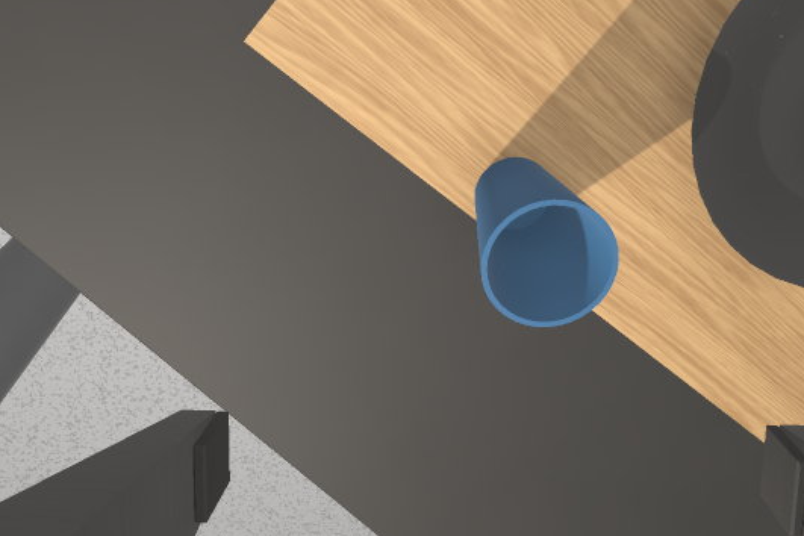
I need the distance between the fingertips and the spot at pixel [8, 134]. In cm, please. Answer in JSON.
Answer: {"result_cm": 37.3}
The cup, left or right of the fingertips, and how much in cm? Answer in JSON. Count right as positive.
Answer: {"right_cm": 4.0}
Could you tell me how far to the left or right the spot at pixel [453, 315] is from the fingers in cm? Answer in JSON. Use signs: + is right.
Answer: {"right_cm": -1.1}
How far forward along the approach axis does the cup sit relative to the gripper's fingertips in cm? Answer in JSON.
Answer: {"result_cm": 28.9}
